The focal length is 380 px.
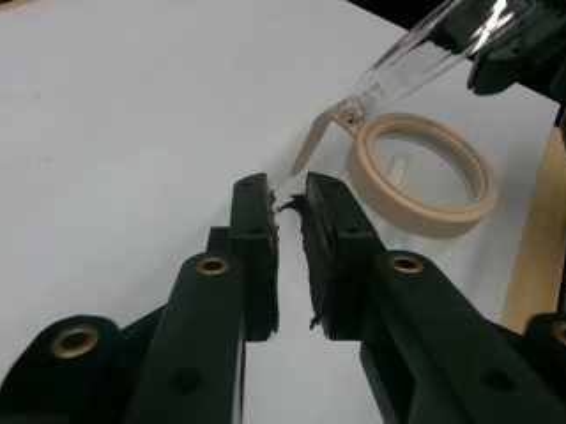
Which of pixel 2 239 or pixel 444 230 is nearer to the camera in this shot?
pixel 444 230

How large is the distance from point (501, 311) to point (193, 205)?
0.232m

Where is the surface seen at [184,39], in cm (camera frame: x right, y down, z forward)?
(-10.2, -17.9, 39.0)

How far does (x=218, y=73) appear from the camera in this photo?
1.211 feet

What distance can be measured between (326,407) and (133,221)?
0.162 meters

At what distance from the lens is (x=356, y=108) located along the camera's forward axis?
0.220 m

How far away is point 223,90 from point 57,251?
208mm

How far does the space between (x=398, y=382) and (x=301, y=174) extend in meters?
0.253

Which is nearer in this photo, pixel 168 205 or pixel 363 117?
pixel 363 117

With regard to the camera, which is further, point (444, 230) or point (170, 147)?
point (170, 147)

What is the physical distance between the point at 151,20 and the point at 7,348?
13.73 inches

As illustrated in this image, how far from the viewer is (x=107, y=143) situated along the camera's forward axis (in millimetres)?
280

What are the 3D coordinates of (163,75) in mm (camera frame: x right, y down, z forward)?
(-110, -127, 347)

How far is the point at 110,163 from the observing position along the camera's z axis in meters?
0.269

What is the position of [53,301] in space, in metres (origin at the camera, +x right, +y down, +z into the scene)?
(-0.126, 0.049, 0.202)

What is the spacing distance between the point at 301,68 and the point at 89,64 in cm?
21.0

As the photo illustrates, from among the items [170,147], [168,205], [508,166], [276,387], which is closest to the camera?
[276,387]

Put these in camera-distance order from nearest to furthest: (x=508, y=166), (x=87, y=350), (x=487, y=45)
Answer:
(x=87, y=350)
(x=487, y=45)
(x=508, y=166)

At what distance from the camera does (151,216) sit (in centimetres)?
25.2

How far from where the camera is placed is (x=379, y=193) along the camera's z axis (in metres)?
0.192

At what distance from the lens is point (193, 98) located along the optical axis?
0.337 m

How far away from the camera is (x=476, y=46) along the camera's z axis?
183mm

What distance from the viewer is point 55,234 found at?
22.6 centimetres
